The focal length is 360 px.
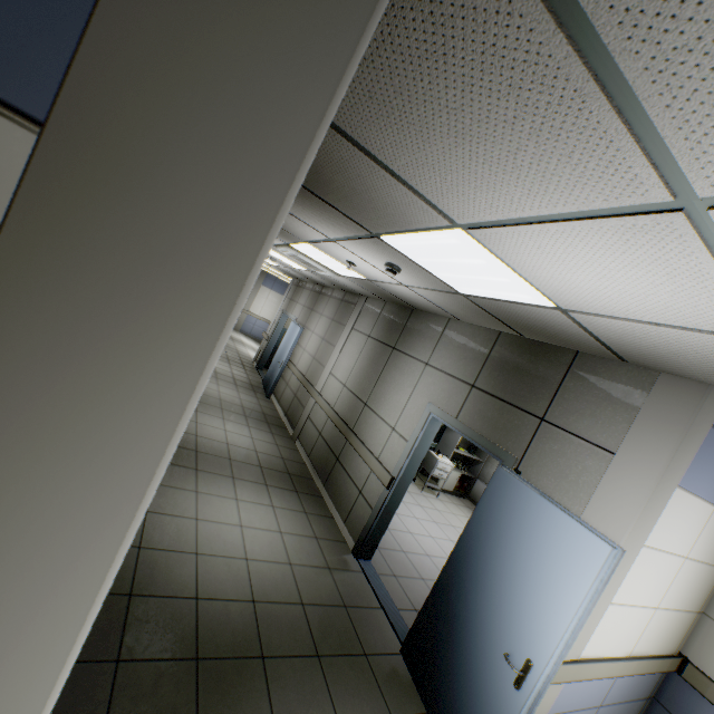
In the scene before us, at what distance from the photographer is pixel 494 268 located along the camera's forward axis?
2.21 meters

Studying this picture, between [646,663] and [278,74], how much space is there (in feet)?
16.0

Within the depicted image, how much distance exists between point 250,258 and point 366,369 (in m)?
5.56

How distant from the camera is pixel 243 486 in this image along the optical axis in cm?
486

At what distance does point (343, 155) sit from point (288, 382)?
7.60 meters

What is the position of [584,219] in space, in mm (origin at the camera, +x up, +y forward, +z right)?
(505, 1309, 832)

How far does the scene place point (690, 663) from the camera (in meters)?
3.47

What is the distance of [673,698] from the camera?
3.50 m

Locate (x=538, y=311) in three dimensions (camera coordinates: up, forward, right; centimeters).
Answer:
(33, 263, 134)

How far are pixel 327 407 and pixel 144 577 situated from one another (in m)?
3.99

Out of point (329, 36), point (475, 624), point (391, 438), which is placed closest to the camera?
point (329, 36)

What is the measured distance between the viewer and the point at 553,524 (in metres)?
2.67

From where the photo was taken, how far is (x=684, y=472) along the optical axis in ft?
8.25

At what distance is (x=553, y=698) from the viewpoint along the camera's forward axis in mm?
2615

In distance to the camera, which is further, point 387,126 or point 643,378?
point 643,378

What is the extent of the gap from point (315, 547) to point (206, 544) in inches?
52.6

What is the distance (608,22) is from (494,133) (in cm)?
43

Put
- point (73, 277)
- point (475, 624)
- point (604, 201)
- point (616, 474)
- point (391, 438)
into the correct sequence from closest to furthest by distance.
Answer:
point (73, 277)
point (604, 201)
point (616, 474)
point (475, 624)
point (391, 438)

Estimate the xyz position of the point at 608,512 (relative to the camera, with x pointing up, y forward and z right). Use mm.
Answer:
(-1108, 2541, 1791)

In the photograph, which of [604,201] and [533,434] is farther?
[533,434]

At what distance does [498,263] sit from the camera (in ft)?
6.93

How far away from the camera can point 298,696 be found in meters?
2.60

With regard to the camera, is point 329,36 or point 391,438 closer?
point 329,36
